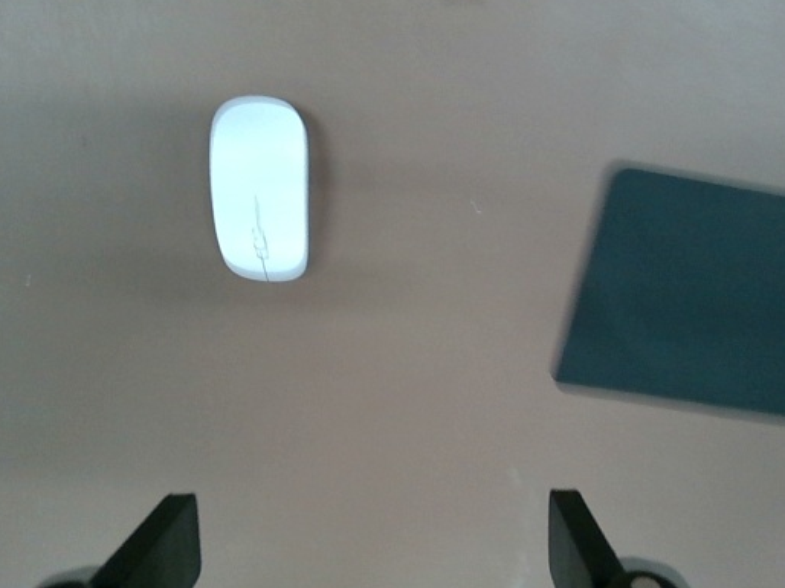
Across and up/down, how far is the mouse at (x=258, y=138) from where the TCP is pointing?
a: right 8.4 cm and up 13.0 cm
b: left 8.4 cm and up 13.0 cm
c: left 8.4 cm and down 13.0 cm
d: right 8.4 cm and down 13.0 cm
b
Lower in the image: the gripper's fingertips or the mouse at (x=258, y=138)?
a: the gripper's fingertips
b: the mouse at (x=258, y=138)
a
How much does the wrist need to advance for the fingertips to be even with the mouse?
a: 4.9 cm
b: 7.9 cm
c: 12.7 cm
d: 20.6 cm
d
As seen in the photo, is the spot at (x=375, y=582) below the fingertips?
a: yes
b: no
a
